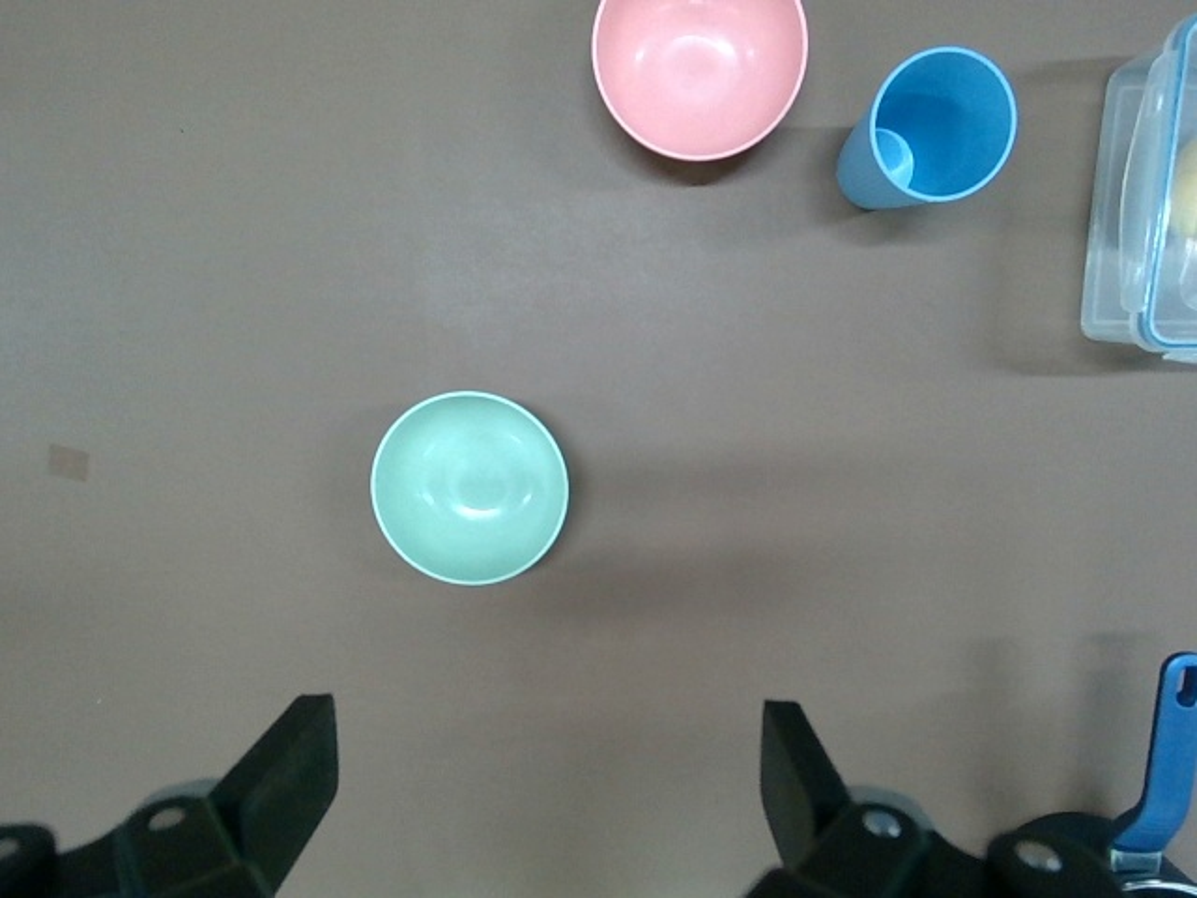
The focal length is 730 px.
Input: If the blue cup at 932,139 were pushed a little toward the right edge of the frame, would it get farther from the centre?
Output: Yes
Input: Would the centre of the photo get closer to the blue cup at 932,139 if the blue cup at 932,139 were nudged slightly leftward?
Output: Yes
